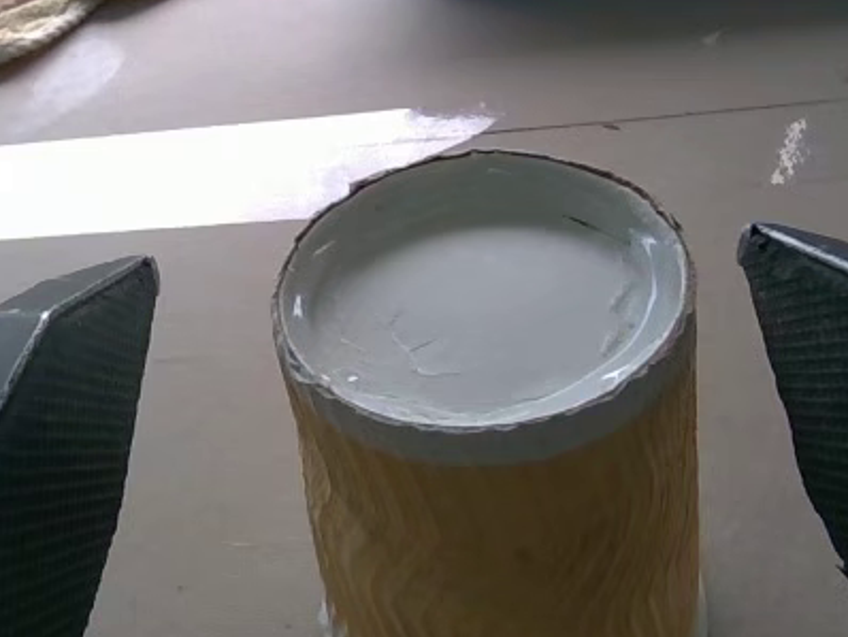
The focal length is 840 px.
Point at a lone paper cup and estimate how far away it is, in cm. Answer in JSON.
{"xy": [486, 439], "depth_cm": 8.6}
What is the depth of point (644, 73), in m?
0.293
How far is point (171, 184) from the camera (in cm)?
27.9
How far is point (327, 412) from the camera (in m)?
0.096
